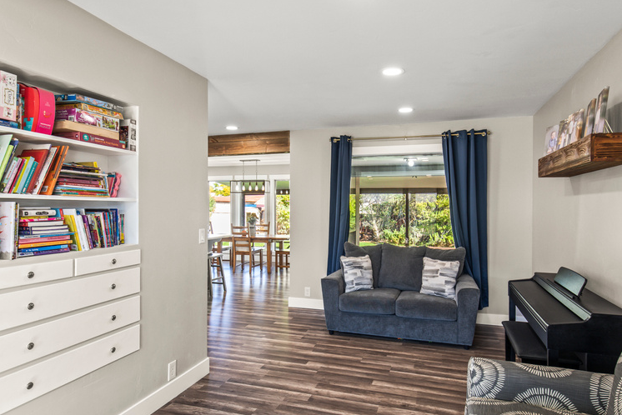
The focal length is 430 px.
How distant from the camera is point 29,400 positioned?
1.99 metres

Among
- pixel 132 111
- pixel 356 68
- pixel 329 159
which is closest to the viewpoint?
pixel 132 111

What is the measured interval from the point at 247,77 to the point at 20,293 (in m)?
2.25

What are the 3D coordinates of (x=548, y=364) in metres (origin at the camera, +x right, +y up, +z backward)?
(1.43, -0.95, -2.55)

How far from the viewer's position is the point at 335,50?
115 inches

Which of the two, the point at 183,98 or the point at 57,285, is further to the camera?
the point at 183,98

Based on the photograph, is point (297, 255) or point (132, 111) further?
point (297, 255)

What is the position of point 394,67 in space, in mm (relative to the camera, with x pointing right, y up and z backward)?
(625, 1042, -3265)

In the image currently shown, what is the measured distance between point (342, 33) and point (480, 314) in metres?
3.85

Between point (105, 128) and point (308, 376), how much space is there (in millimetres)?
2374

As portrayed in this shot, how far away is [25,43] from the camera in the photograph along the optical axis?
2.04 metres

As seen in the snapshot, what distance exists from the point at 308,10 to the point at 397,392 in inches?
104

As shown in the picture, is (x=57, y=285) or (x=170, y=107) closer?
(x=57, y=285)

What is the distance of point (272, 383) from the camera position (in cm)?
333

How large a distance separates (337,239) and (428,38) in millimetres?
3196

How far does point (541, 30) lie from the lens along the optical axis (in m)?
2.60

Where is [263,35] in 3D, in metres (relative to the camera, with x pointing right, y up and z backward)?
(-0.29, 1.04, -2.68)

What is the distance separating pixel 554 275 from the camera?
3682 millimetres

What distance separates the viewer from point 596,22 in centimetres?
249

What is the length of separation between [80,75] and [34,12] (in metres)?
0.34

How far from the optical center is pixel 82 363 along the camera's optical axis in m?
2.28

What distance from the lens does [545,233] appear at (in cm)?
436

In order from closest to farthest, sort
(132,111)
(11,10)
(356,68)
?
(11,10)
(132,111)
(356,68)
